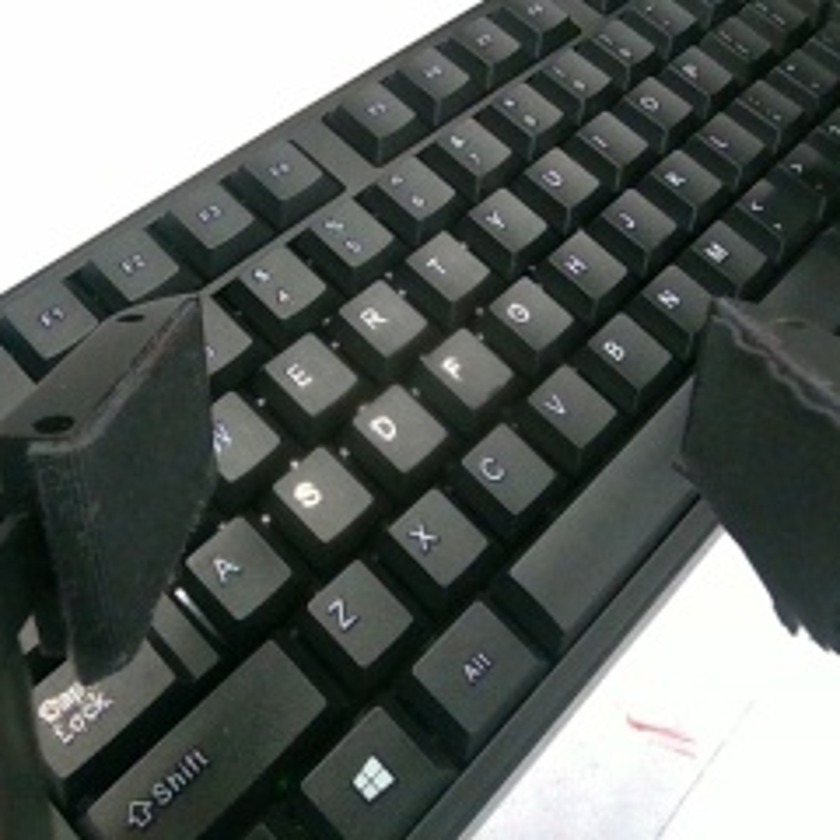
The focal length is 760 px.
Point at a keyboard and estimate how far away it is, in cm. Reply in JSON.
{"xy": [456, 253], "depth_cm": 15.8}
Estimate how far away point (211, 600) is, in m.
0.124
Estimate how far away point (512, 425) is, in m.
0.145
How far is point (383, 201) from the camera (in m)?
0.163
